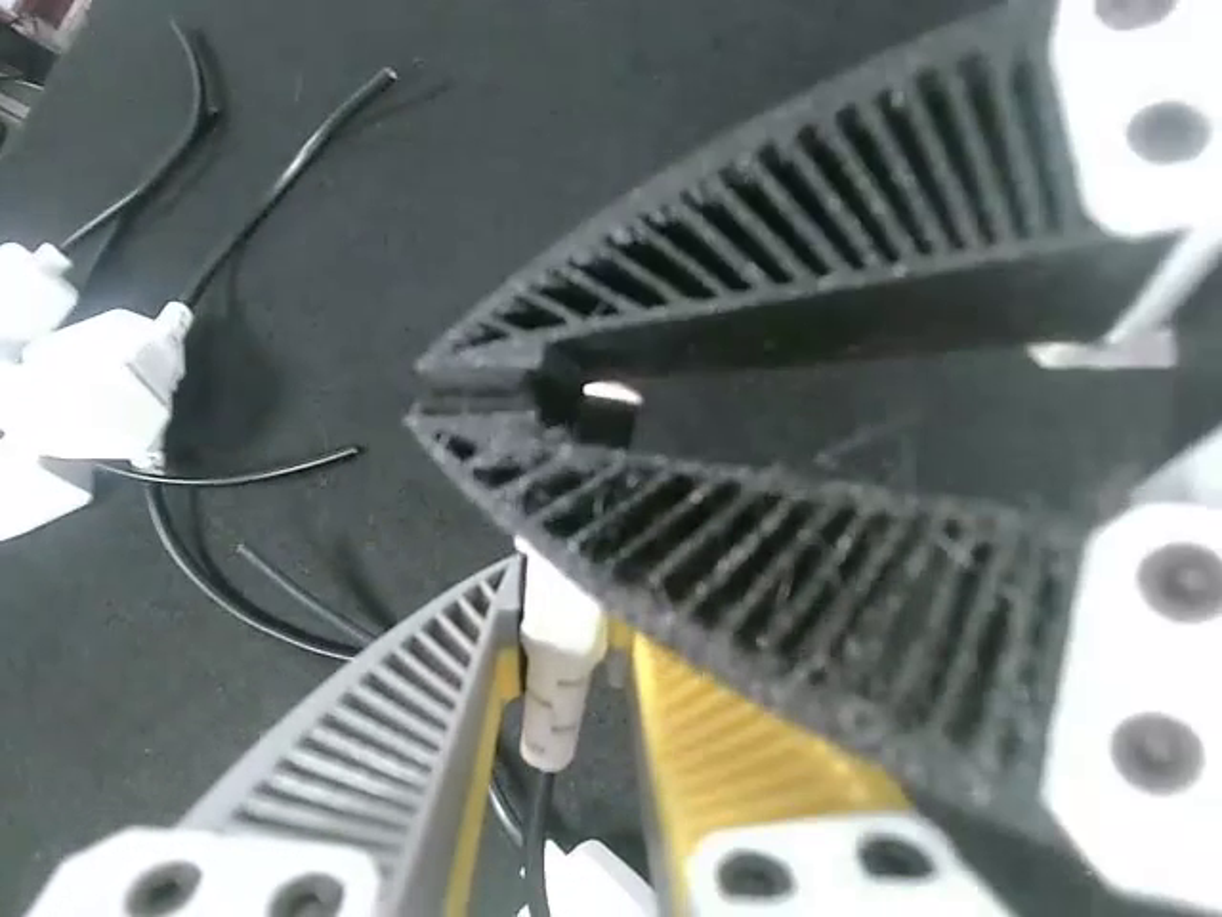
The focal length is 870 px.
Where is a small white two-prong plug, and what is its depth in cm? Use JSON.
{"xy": [548, 692], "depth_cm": 12.5}
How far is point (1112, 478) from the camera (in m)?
0.23
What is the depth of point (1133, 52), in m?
0.07
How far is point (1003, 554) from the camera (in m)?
0.07
